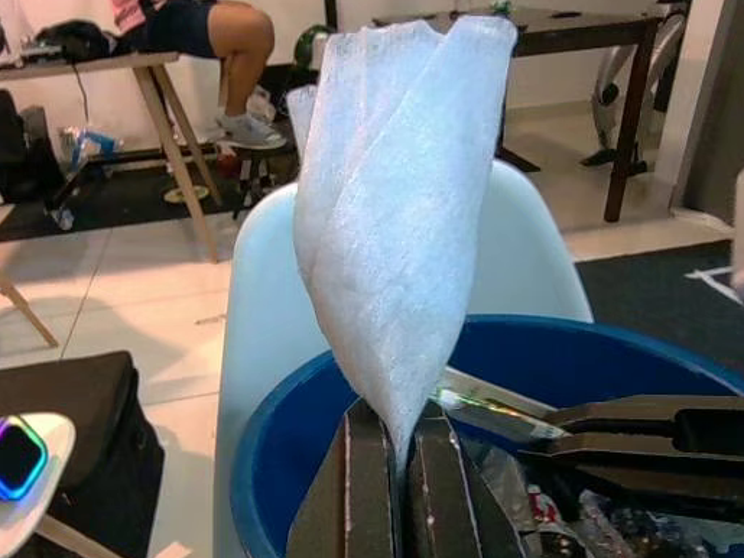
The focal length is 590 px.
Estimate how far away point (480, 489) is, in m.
0.076
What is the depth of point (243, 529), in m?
0.275
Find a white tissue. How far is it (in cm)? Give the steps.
Position in the image: (403, 116)
Endpoints: (294, 215), (475, 247)
Size in the image = √((475 − 294)² + (247 − 215)²) = 184 px
Real size ≈ 2.9 cm
Distance from the camera = focal length × real size / size in the image = 590 × 2.9 / 184 = 9.3 cm
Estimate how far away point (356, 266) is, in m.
0.088
